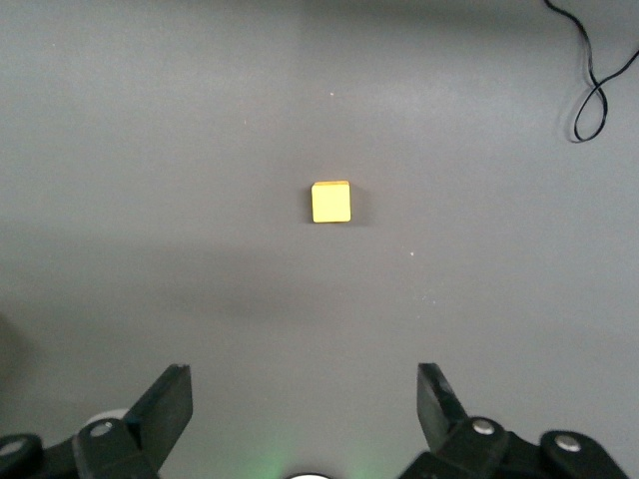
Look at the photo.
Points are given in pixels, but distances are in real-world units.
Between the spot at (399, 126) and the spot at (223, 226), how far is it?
0.298 m

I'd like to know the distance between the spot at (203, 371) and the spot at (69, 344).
0.234 m

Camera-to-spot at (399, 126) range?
0.541 m

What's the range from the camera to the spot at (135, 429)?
0.113 m

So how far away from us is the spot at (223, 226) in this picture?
0.589 m

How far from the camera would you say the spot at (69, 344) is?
0.652 m

